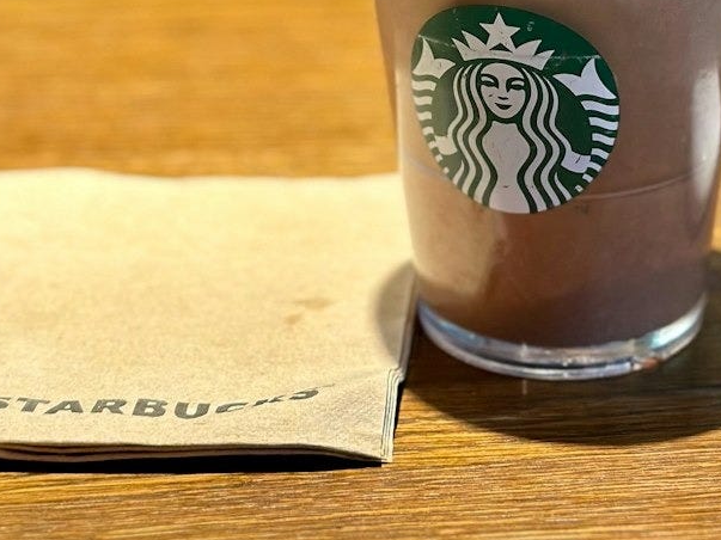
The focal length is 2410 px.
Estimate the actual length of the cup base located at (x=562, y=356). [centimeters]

5.5 cm

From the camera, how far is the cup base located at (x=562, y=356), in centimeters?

50.2 cm

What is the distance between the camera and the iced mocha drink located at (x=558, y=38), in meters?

0.466 m

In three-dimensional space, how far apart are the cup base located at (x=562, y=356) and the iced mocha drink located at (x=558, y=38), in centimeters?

7.6 cm

